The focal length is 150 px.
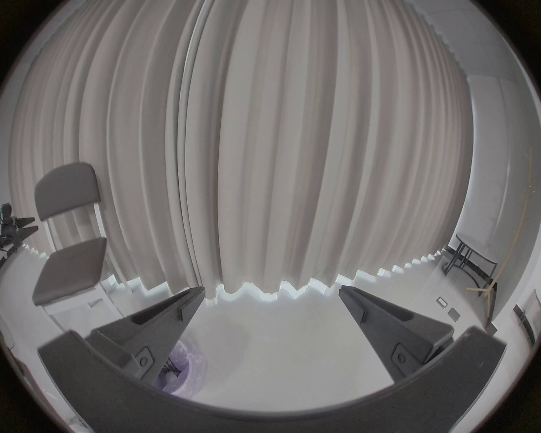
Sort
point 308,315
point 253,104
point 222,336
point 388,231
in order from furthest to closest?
point 388,231, point 308,315, point 222,336, point 253,104

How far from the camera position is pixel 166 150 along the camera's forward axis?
17.58 inches

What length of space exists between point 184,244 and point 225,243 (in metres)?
0.194

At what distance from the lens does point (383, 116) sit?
0.540 m

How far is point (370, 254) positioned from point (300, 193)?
0.768m

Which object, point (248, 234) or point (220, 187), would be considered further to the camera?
point (248, 234)

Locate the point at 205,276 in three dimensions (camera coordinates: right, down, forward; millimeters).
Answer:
(-329, 306, 681)

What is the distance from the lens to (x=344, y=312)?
28.84 inches

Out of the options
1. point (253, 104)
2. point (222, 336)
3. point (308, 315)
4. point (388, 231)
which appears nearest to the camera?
point (253, 104)

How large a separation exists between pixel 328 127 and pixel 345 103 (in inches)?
6.16

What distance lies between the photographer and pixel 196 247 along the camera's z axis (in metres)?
0.611

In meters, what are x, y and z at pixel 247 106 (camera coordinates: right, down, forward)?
(-0.084, -0.418, 0.470)

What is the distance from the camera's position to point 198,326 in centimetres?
59.7

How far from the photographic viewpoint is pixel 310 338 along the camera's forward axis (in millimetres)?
591

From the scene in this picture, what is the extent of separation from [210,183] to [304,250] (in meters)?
0.564

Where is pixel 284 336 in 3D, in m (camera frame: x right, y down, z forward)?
(0.075, 0.598, 0.607)

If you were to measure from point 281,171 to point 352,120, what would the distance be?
1.436 feet

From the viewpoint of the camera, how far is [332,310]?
74.8cm

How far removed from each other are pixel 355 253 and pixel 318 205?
50.1 cm

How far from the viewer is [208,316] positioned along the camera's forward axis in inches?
26.16

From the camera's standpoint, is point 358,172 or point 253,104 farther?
point 358,172

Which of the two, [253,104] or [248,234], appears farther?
[248,234]

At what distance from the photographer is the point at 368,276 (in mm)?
1015
